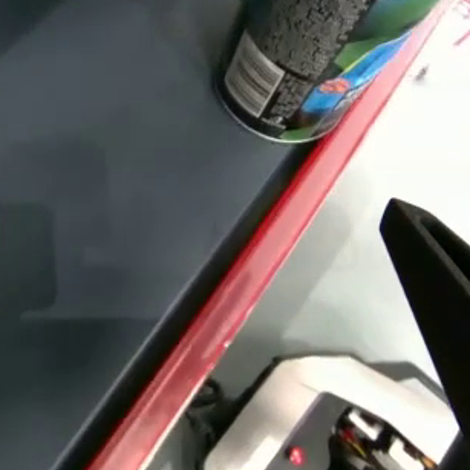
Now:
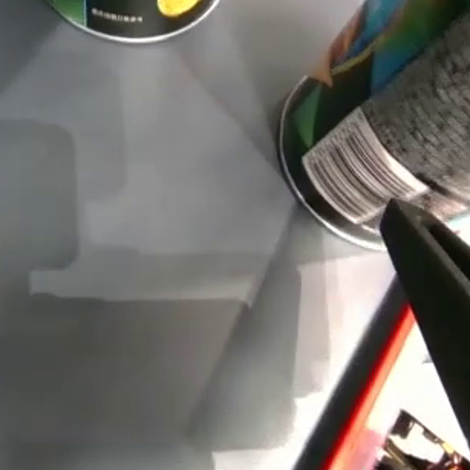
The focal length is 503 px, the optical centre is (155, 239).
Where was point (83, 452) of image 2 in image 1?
[70, 251]
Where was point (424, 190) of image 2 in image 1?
[283, 74]
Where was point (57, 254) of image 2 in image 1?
[62, 134]
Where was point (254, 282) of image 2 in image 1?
[192, 159]
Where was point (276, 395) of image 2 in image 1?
[202, 227]
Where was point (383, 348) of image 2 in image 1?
[278, 206]
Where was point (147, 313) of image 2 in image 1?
[119, 172]
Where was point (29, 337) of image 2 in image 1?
[40, 182]
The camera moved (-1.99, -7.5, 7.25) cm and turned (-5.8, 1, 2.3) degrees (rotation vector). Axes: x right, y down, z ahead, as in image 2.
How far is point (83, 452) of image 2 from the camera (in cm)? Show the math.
In image 1: (70, 251)
Lens distortion: small
Without the rotation = (70, 251) rotated by (5.8, -1, -2.3) degrees = (60, 204)
Shift in y = 204 - 452 = -248 px
Pixels from centre = 204 - 239 = -35 px
Depth = (focal length * move down - pixels from centre * move ahead) / shift = (503 * (-7.5) - (-35) * 7.25) / (-248) = (-3772.5 - (-253.75)) / (-248) = -3518.75 / (-248) = 14.2 cm
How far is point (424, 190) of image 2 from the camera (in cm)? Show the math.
In image 1: (283, 74)
Lens distortion: small
Without the rotation = (283, 74) rotated by (5.8, -1, -2.3) degrees = (271, 11)
Shift in y = 11 - 190 = -179 px
Pixels from centre = 11 - 239 = -228 px
Depth = (focal length * move down - pixels from centre * move ahead) / shift = (503 * (-7.5) - (-228) * 7.25) / (-179) = (-3772.5 - (-1653)) / (-179) = -2119.5 / (-179) = 11.8 cm
